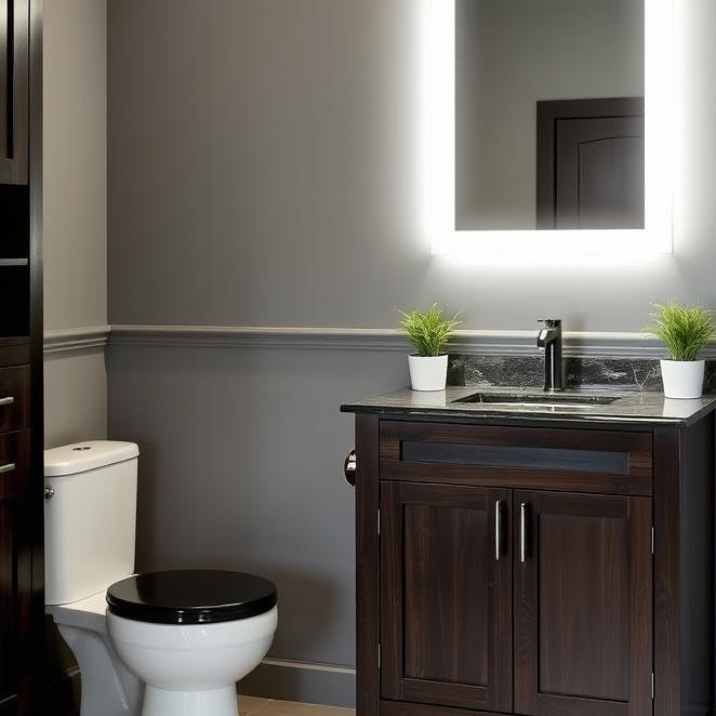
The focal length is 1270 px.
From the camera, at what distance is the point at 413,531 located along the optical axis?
2902mm

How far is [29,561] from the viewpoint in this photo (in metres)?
2.90

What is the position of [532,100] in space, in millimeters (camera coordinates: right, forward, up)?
(443, 3186, 654)

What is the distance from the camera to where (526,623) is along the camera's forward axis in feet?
9.21

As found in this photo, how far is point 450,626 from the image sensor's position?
9.45 feet

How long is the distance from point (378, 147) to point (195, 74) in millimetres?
587

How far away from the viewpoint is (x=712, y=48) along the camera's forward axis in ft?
9.93

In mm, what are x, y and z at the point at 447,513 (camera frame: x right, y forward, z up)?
(201, 2871, -349)

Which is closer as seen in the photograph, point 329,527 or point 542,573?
point 542,573

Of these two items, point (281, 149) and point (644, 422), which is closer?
point (644, 422)

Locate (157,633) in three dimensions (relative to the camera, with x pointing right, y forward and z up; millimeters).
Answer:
(-437, 2834, -600)

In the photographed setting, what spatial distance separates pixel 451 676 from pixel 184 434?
1149 millimetres

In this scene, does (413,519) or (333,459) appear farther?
(333,459)

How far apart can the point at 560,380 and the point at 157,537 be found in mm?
1298

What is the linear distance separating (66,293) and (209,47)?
0.79 meters

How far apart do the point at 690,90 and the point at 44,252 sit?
1.73m

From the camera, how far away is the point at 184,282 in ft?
11.8

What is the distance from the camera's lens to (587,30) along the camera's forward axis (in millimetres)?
3127

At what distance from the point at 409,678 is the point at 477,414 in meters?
0.64

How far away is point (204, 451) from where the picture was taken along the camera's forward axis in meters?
3.63

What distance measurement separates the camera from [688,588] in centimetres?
280
